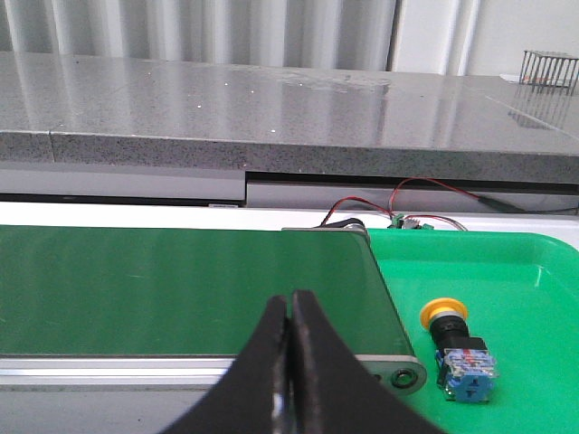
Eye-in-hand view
<question>Needed: the hand-frame displacement taking the fingertips to the button at x=457, y=344. I need it in centimeters.</question>
<answer>right: 12, down: 14, forward: 18</answer>
<question>sideways move needed to align with the green conveyor belt at x=182, y=285? I need it in centimeters.</question>
<answer>left: 8</answer>
<question>How far away is the green tray at x=516, y=272 from the hand's fingertips? I need it in centimeters.</question>
<answer>43</answer>
